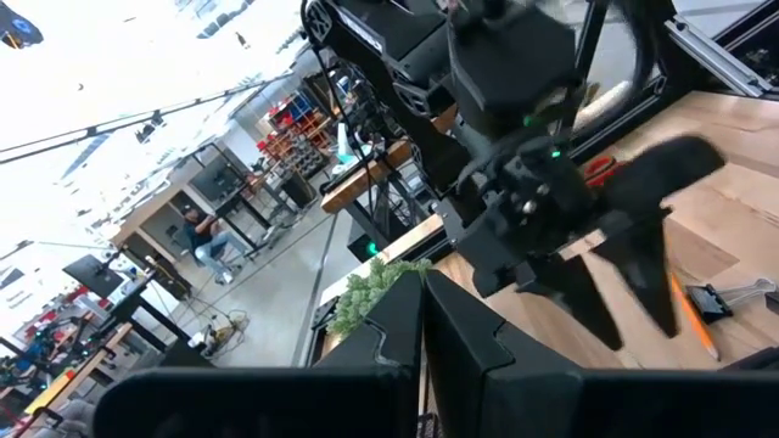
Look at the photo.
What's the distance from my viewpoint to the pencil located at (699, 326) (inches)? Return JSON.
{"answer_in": 12.6}
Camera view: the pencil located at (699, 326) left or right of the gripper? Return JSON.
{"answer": "right"}
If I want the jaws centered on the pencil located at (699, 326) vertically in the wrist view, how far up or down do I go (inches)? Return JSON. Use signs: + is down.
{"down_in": 5.3}
